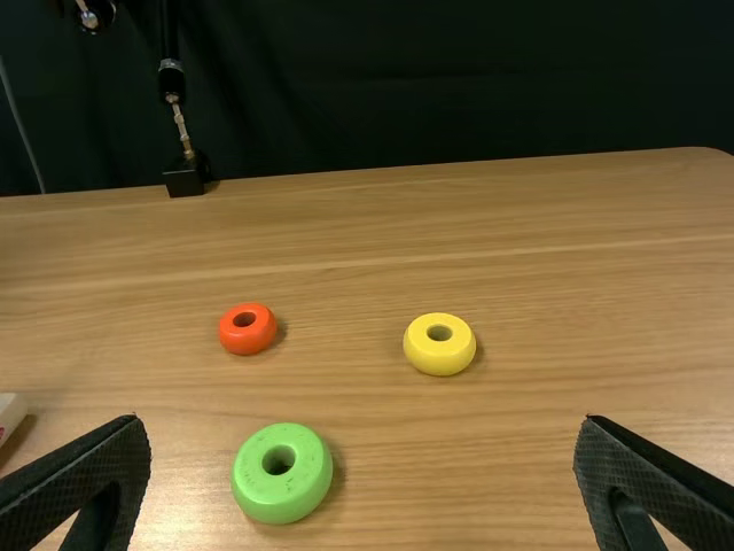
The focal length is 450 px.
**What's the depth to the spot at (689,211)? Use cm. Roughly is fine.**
45 centimeters.

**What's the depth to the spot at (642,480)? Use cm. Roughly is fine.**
7 centimeters.

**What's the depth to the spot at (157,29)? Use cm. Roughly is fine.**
61 centimeters.

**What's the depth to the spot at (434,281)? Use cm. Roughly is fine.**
39 centimeters.

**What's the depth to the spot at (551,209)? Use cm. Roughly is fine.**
48 centimeters.

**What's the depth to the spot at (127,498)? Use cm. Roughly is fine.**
9 centimeters.

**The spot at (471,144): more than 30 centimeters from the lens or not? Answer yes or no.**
Yes.

